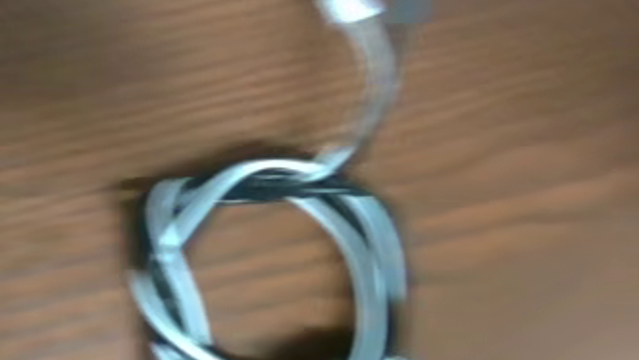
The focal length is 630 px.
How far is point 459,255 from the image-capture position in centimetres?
32.8

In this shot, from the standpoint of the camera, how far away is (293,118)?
0.30 metres

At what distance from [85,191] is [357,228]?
0.388 feet

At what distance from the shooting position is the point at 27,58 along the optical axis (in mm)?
247

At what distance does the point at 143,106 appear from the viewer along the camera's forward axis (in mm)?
266

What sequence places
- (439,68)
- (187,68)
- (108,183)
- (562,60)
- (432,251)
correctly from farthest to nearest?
(562,60) > (439,68) > (432,251) > (187,68) > (108,183)

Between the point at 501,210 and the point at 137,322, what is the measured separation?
201 millimetres

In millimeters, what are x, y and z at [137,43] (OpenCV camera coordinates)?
(-79, -59, 270)

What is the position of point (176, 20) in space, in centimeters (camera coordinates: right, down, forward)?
(-6.5, -7.0, 28.1)

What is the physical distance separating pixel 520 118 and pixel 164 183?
0.676 ft

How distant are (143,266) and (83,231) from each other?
0.092ft

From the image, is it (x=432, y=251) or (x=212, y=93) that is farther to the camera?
(x=432, y=251)

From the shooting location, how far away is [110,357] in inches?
9.42

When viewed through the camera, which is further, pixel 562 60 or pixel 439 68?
pixel 562 60

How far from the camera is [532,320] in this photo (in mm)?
342

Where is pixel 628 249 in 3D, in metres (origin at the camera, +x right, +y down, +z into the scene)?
(0.179, 0.042, 0.384)

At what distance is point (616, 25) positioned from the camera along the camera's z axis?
412mm

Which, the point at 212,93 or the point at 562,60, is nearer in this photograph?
the point at 212,93

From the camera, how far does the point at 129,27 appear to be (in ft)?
0.89

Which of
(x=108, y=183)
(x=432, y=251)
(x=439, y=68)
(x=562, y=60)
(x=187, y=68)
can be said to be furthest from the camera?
(x=562, y=60)

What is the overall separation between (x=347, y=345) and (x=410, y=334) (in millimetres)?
36

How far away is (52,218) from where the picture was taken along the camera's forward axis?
0.786 ft

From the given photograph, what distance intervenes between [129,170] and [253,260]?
2.62 inches
